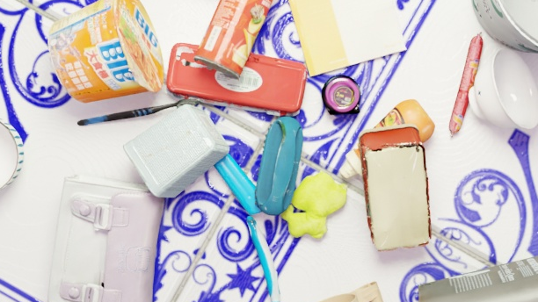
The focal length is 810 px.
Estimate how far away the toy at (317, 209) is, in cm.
117.1
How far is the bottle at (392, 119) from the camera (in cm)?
114.8
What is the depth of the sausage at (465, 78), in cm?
115.4
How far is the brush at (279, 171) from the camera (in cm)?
114.2
